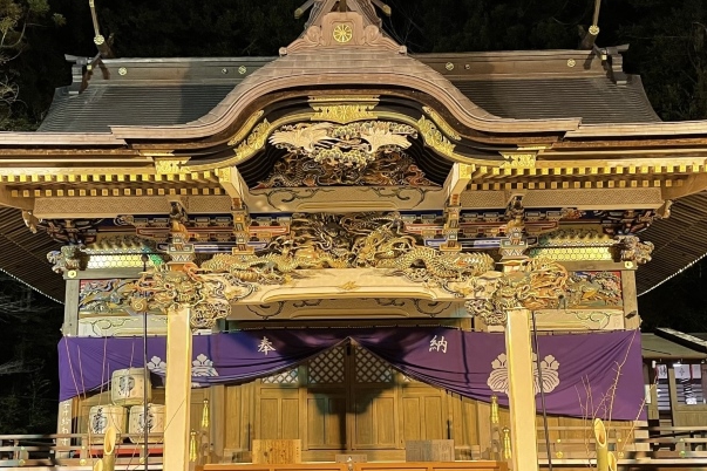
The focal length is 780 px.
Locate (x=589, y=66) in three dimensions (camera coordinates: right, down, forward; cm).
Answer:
(400, -287, 1349)

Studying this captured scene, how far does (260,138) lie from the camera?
8.33 meters

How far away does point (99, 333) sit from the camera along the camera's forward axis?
36.1 ft

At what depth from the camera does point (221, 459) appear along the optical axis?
37.4ft

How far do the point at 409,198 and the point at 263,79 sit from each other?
94.2 inches

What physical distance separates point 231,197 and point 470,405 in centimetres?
540

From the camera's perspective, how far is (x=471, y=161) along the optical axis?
849cm

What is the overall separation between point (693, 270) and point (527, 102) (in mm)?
15228

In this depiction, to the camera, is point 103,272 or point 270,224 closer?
point 270,224

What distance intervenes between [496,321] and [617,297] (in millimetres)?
2731

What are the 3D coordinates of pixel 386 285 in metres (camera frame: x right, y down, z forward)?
(0.40, 0.61, 9.41)

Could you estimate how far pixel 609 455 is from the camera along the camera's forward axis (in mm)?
6844

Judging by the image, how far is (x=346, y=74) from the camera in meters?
7.96

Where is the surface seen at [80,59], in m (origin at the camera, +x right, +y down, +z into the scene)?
(-4.73, -3.04, 13.56)

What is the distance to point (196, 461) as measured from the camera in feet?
29.6

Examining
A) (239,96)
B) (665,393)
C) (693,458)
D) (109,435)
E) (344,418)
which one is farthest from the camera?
(665,393)

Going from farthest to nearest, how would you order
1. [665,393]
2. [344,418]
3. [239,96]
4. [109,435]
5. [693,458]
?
[665,393], [344,418], [693,458], [239,96], [109,435]

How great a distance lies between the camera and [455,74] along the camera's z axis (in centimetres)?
1345

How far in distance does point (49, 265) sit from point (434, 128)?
7.58 m

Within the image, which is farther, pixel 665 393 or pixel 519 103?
pixel 665 393

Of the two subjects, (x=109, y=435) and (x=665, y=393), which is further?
(x=665, y=393)

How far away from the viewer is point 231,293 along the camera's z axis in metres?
9.18

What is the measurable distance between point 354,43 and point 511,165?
2.13 metres
